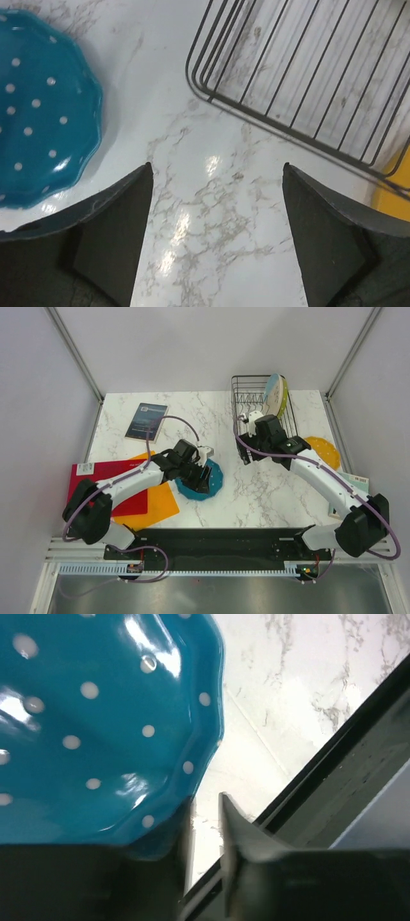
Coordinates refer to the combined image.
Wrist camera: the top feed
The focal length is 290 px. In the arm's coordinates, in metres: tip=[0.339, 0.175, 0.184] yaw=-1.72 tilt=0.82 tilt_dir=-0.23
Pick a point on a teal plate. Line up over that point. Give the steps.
Teal plate: at (33, 103)
Going straight down, the gripper lands at: (205, 143)
Error right in the picture ≈ -0.176 m
Error up in the picture ≈ 0.045 m
Picture right, in the arm's axes = (cos(yaw), sin(yaw)) = (cos(-1.72), sin(-1.72)) = (-0.149, -0.989)
Picture up, in the arm's axes = (-sin(yaw), cos(yaw)) = (0.989, -0.149)
Move = error right · picture right + error up · picture up = -0.176 · (-0.149, -0.989) + 0.045 · (0.989, -0.149) = (0.071, 0.167) m
Goal = tip + move = (0.339, 0.175) + (0.071, 0.167) = (0.410, 0.342) m
Distance to move = √(0.071² + 0.167²) = 0.181 m
Lined up before the move (within 0.02 m)? 0.181 ≥ 0.02, so no
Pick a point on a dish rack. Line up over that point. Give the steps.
Dish rack: at (317, 66)
Going straight down, the gripper lands at: (205, 143)
Error right in the picture ≈ 0.128 m
Error up in the picture ≈ 0.086 m
Picture right, in the arm's axes = (cos(yaw), sin(yaw)) = (cos(-1.72), sin(-1.72)) = (-0.149, -0.989)
Picture up, in the arm's axes = (-sin(yaw), cos(yaw)) = (0.989, -0.149)
Move = error right · picture right + error up · picture up = 0.128 · (-0.149, -0.989) + 0.086 · (0.989, -0.149) = (0.066, -0.139) m
Goal = tip + move = (0.339, 0.175) + (0.066, -0.139) = (0.405, 0.036) m
Distance to move = √(0.066² + (-0.139)²) = 0.154 m
Lined up before the move (within 0.02 m)? 0.154 ≥ 0.02, so no
